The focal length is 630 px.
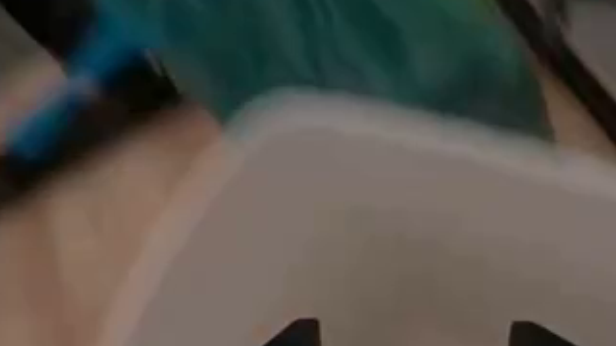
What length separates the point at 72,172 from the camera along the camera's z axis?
0.71m

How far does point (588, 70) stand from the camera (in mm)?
539

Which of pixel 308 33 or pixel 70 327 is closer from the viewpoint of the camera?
pixel 308 33

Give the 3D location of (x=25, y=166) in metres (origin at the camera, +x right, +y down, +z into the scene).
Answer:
(-0.321, -0.006, 0.735)

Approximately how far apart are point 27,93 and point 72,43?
25.2 cm

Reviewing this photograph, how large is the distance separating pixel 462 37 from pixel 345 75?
91 mm

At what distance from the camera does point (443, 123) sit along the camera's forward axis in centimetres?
48.8

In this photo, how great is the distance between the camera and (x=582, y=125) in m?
0.52

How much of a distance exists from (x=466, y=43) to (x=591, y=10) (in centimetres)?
112.9

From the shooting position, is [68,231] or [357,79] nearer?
[357,79]

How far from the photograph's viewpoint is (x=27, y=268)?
66.6cm

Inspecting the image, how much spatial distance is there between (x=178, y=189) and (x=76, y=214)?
0.12 meters

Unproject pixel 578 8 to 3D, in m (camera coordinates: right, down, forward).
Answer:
(0.625, -0.377, 1.440)

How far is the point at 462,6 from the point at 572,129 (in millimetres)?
151

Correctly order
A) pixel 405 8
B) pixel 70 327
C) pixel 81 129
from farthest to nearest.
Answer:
pixel 81 129, pixel 70 327, pixel 405 8

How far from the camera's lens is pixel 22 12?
1.870 ft

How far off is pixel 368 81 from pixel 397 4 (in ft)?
0.19

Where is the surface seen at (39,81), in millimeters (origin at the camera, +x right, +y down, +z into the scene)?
(-329, -110, 803)

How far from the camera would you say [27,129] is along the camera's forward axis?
750 mm

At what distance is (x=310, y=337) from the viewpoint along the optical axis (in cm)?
9.4

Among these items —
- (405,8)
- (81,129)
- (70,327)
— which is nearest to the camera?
(405,8)

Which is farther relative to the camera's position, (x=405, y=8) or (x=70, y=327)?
(x=70, y=327)

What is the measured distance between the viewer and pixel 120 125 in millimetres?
723
